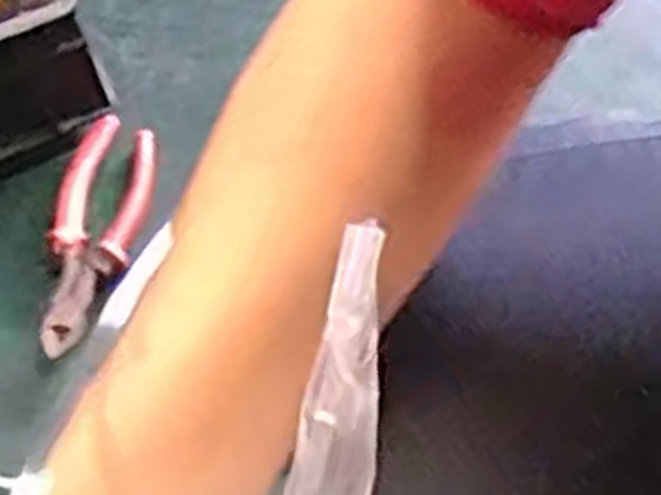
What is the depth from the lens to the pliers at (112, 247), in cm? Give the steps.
Edges: (135, 132), (49, 361)
True size across the view ~ 15.9 cm
Size in the image = sqrt((135 - 49)**2 + (361 - 132)**2) = 245 px
Focal length ~ 1180 px
Depth = focal length * true size / size in the image = 1180 * 15.9 / 245 = 76.6 cm
